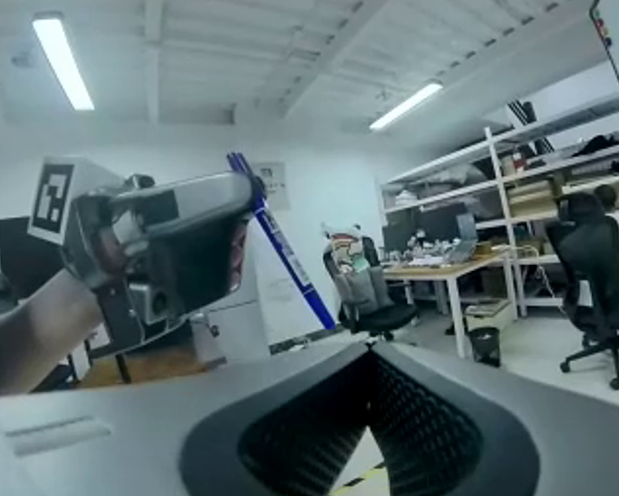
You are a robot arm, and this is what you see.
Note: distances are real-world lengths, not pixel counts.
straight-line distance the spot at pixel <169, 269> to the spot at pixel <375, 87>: 3.5 meters
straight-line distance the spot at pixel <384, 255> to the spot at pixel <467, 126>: 2.1 meters
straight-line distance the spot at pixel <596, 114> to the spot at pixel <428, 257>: 2.1 meters
